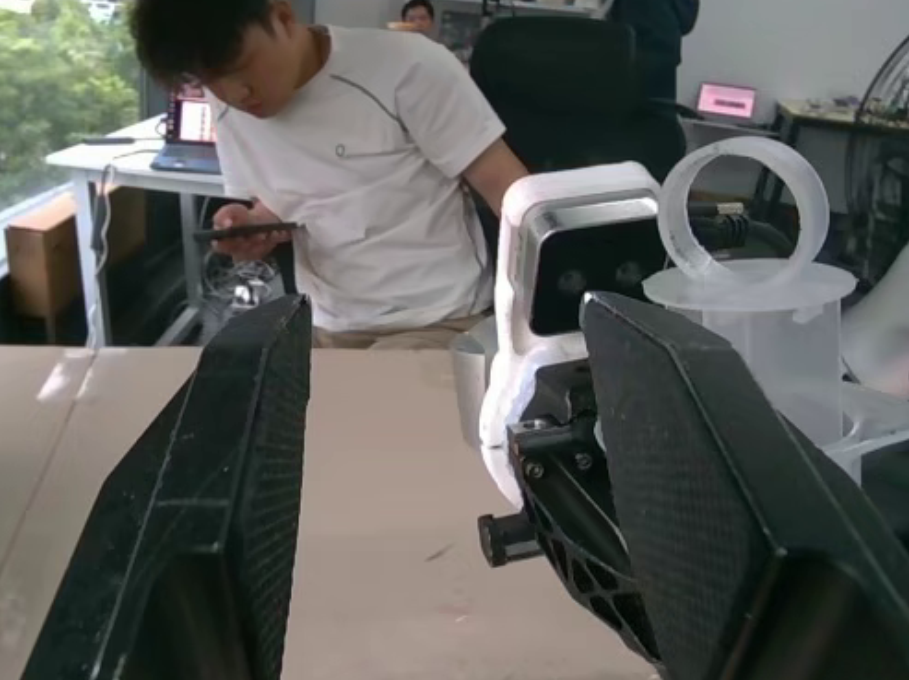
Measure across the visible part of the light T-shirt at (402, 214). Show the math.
Real size ~ 42.3 cm
Edges: (313, 79), (467, 313)
Size in pixels = sqrt((467 - 313)**2 + (313 - 79)**2) = 280 px
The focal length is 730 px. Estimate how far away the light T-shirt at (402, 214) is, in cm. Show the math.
Depth = focal length * real size / size in pixels = 730 * 42.3 / 280 = 110.3 cm
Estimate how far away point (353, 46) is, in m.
1.071
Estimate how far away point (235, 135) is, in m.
1.191
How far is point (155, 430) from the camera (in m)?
0.071
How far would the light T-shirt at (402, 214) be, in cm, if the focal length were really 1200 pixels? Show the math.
Depth = focal length * real size / size in pixels = 1200 * 42.3 / 280 = 181.3 cm
